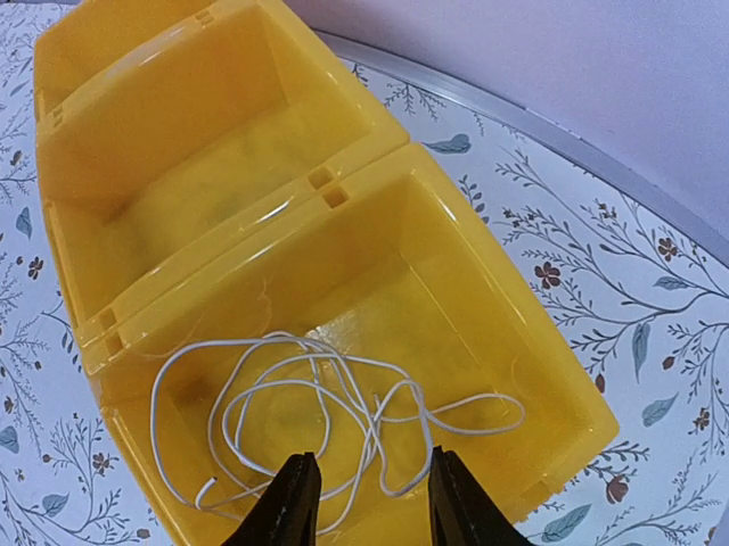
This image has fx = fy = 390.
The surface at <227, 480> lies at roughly 16.3 centimeters from the camera.
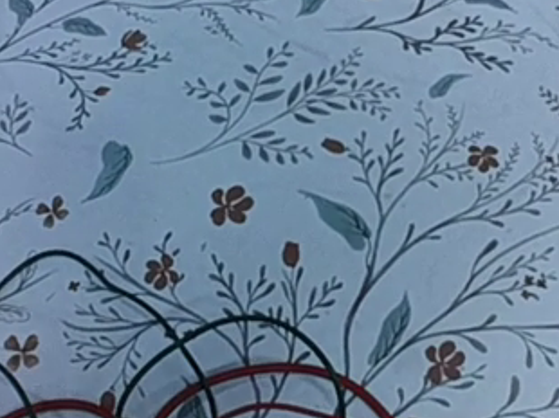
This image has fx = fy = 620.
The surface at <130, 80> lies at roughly 25.2 centimeters from the camera.
